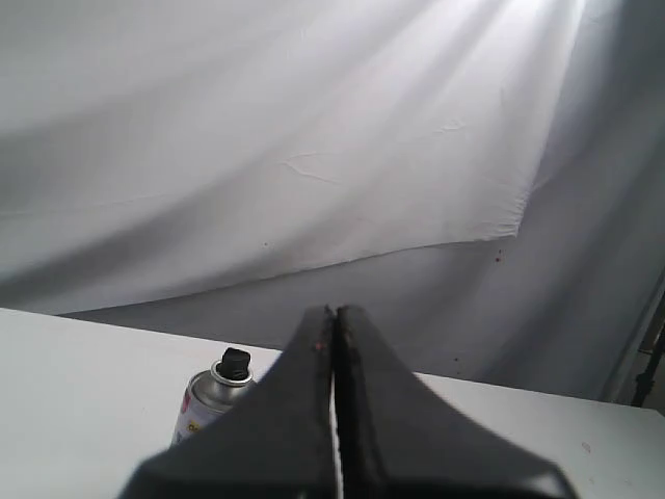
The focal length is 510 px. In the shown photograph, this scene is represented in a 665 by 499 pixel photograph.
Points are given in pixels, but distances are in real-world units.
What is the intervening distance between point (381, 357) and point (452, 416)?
0.023 metres

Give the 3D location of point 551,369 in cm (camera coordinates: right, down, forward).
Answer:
(54.1, 35.1, 126.8)

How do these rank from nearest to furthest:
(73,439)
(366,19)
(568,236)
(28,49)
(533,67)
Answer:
(73,439) < (28,49) < (366,19) < (533,67) < (568,236)

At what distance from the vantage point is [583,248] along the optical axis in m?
1.192

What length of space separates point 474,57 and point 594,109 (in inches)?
12.28

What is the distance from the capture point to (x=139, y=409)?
539 mm

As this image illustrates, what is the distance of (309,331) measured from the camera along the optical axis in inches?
4.36

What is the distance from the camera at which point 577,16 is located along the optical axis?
1013 millimetres

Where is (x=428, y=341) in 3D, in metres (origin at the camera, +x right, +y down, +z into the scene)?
(0.219, 0.257, 1.147)

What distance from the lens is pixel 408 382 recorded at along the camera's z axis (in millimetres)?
82

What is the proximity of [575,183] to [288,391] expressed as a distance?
3.921ft

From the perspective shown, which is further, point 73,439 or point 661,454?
point 661,454

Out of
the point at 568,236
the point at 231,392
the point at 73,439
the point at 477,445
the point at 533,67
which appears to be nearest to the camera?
the point at 477,445

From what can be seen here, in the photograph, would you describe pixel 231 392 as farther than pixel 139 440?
No

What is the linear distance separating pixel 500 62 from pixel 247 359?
0.836m

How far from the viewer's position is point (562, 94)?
3.460 ft

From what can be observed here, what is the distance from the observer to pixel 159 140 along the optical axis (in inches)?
33.59

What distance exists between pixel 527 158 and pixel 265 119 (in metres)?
0.561

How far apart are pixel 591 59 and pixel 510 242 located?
1.333 ft

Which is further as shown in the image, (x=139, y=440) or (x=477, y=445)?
(x=139, y=440)

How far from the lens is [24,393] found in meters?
0.512

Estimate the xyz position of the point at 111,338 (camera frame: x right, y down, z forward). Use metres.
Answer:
(-0.274, 0.140, 0.645)

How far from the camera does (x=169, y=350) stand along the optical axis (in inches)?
25.92
